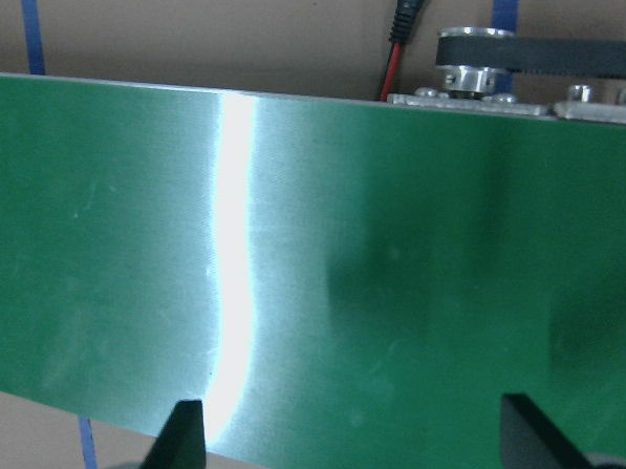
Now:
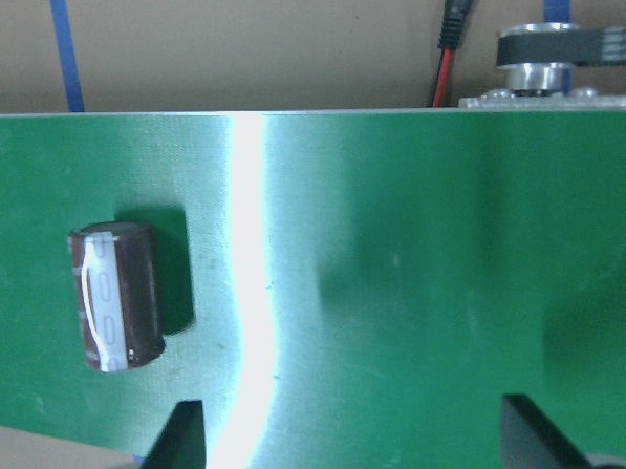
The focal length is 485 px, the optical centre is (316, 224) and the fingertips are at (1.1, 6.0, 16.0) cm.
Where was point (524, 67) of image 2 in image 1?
[460, 69]
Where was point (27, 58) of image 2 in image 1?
out of view
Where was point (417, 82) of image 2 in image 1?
[368, 73]
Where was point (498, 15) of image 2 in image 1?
[448, 14]
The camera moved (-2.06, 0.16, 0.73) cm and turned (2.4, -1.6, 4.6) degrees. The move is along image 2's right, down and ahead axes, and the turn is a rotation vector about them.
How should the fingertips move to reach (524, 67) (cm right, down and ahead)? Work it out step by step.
Same point in image 1: (460, 69)
Lens distortion: small
Corrected for the turn = (460, 69) rotated by (-2.4, 1.6, -4.6) degrees = (461, 78)
Shift in x = 461 − 524 = -63 px
Pixels from centre = 461 − 316 = 145 px
Depth = (focal length × move right − pixels from centre × move ahead) ÷ shift = (485 × (-2.06) − 145 × 0.73) ÷ (-63) = (-999.1 − 105.85) ÷ (-63) = -1104.95 ÷ (-63) = 17.5 cm
Right of the camera = (x − centre x) × depth ÷ focal length = (524 − 316) × 17.5 ÷ 485 = 7.5 cm
Down from the camera = (y − centre y) × depth ÷ focal length = (67 − 224) × 17.5 ÷ 485 = -5.7 cm
Offset = (right, down, depth) − fingertips = (7.5, -5.7, 17.5) − (1.1, 6.0, 16.0) = (6.4, -11.7, 1.5) cm
Would closing now pinch that exact spot? no
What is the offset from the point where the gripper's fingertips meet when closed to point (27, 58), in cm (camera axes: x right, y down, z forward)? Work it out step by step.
Same point in image 1: out of view, so can't triangulate
Depth by eye ≈ 27.0 cm
Right of the camera = (x − centre x) × depth ÷ focal length = (27 − 316) × 27.0 ÷ 485 = -16.1 cm
Down from the camera = (y − centre y) × depth ÷ focal length = (58 − 224) × 27.0 ÷ 485 = -9.2 cm
Offset = (right, down, depth) − fingertips = (-16.1, -9.2, 27.0) − (1.1, 6.0, 16.0) = (-17.2, -15.2, 11.0) cm
Would closing now pinch that exact spot? no
